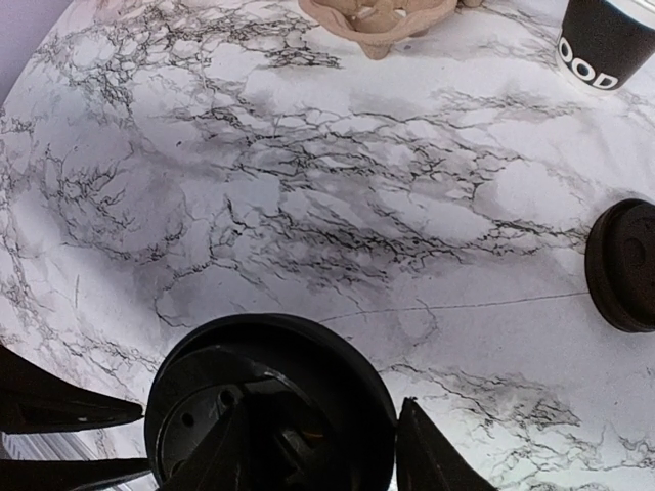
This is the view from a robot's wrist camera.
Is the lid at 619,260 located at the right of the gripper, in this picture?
yes
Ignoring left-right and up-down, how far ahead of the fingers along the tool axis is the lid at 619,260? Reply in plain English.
Along where the gripper points, the separation between its tips and the lid at 619,260 is 2.9 in.
